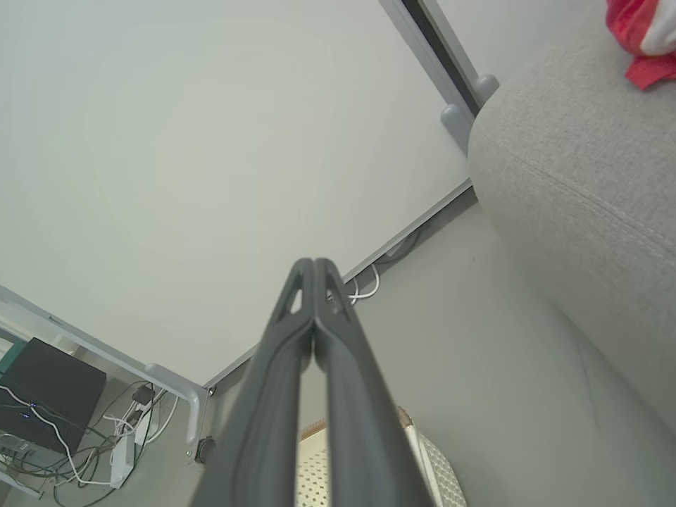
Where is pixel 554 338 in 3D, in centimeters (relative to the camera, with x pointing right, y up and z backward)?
(32.1, -12.6, -52.4)

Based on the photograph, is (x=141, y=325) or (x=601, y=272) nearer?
(x=601, y=272)

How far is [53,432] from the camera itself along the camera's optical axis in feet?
4.81

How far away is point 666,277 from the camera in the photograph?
7.43 inches

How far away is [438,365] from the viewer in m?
0.62

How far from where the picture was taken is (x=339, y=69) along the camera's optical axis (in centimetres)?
59.9

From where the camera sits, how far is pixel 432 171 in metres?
0.73

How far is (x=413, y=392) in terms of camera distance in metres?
0.62

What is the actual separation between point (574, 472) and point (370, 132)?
0.60 meters

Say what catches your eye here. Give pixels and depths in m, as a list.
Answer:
- seat [629,197]: 0.213 m

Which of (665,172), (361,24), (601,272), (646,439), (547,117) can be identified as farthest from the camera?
(361,24)

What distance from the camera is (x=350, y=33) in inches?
22.58

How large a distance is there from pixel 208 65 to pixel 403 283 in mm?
590

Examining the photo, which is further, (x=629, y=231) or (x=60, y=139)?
(x=60, y=139)

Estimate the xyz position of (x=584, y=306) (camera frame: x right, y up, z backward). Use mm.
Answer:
(203, -44, -292)

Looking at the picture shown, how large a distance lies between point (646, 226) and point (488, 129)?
0.689 ft

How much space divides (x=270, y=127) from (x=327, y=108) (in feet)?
0.37

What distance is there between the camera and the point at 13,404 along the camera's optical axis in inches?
53.31
